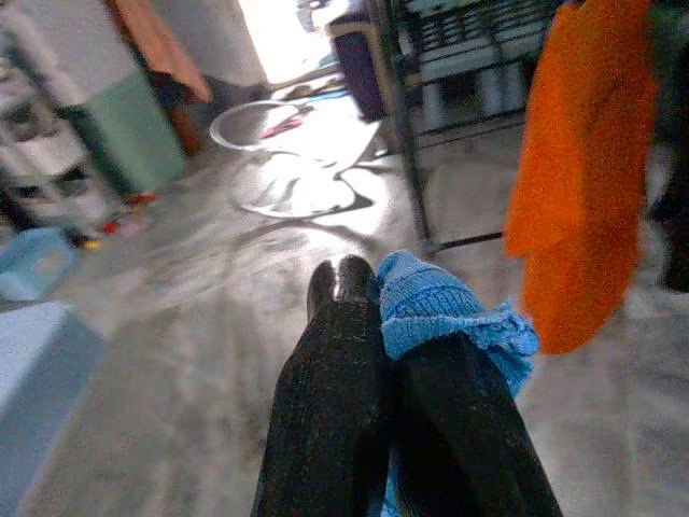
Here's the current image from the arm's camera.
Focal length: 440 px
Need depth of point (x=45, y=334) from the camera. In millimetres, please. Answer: Maybe 277 mm.
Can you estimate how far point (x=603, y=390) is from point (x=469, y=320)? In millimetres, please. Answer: Straight line: 951 mm.
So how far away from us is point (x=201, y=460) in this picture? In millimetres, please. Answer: That's 937 mm.
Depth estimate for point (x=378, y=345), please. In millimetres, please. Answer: Looks like 64 mm.
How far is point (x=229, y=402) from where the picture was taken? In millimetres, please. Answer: The depth is 1035 mm.
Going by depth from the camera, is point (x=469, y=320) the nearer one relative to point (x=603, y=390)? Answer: Yes
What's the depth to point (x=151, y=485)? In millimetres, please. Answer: Around 924 mm.
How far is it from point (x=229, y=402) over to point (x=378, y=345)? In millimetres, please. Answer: Straight line: 1066 mm.
